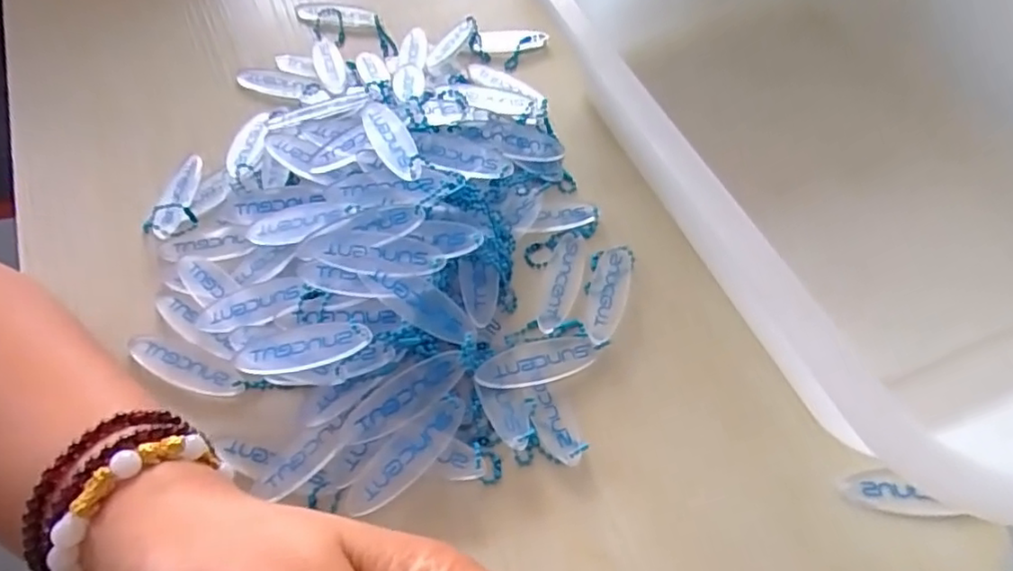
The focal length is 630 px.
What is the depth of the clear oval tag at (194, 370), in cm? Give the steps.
Endpoints: (127, 346), (244, 391)
Actual size ≈ 5.4 cm
Apparent size = √((244 - 127)² + (391 - 346)²) = 125 px
Depth = focal length · actual size / apparent size = 630 · 5.4 / 125 = 27.2 cm
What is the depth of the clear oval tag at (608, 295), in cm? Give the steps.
Endpoints: (618, 246), (596, 345)
Actual size ≈ 4.7 cm
Apparent size = √((618 - 596)² + (345 - 246)²) = 101 px
Depth = focal length · actual size / apparent size = 630 · 4.7 / 101 = 29.3 cm
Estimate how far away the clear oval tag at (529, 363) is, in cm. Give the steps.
Endpoints: (474, 375), (598, 351)
Actual size ≈ 5.4 cm
Apparent size = √((598 - 474)² + (375 - 351)²) = 126 px
Depth = focal length · actual size / apparent size = 630 · 5.4 / 126 = 27.0 cm
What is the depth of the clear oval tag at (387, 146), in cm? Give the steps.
Endpoints: (366, 104), (416, 178)
Actual size ≈ 4.2 cm
Apparent size = √((416 - 366)² + (178 - 104)²) = 89 px
Depth = focal length · actual size / apparent size = 630 · 4.2 / 89 = 29.7 cm
